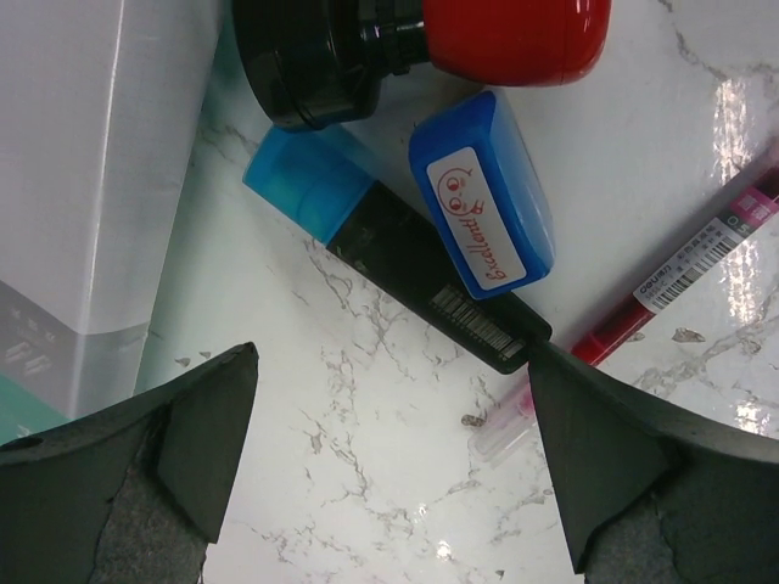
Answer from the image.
1. side-to-side offset of the red pen at 756,203 from fingertips
right 9 cm
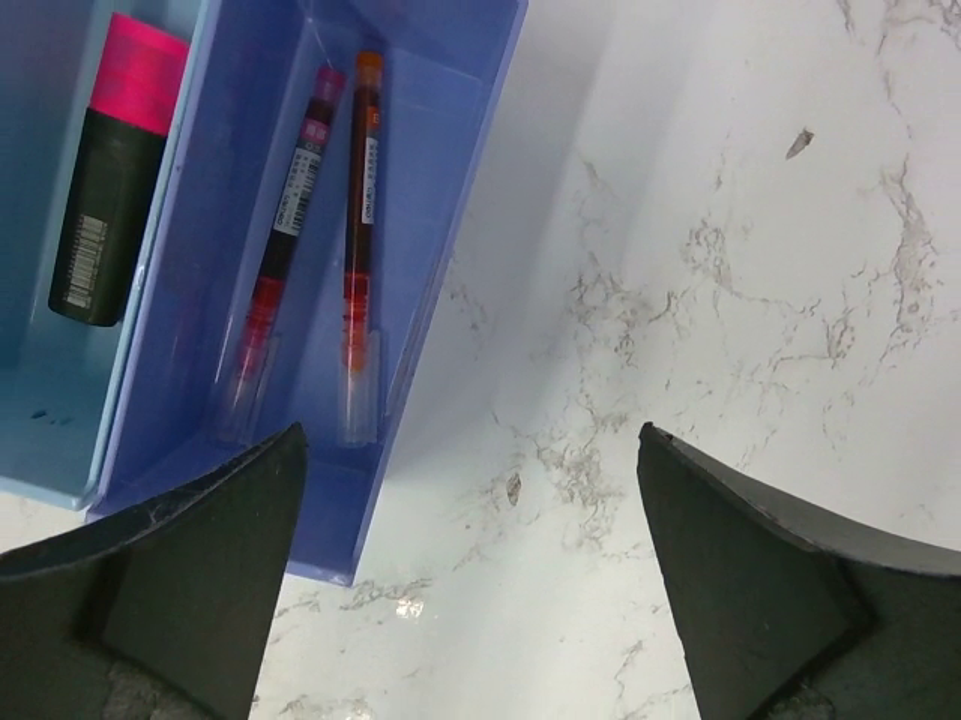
2. side-to-side offset of the red cap at 141,63 from fingertips
left 11 cm
